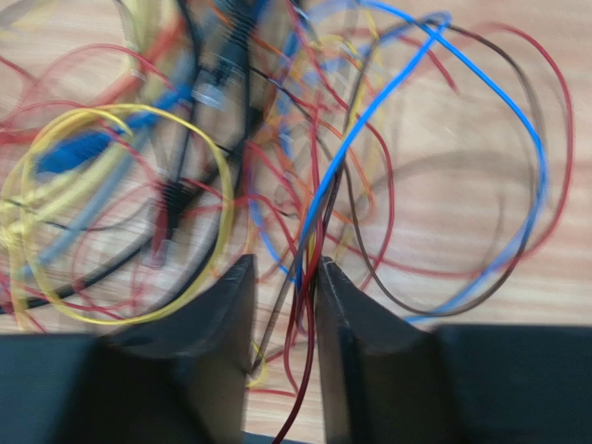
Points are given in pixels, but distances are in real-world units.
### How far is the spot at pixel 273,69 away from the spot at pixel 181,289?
12.2 cm

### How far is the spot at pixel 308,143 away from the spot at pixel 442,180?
7.1 cm

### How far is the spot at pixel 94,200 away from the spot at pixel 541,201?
22.9 cm

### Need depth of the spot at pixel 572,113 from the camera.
20.0 cm

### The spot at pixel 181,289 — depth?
20.4 cm

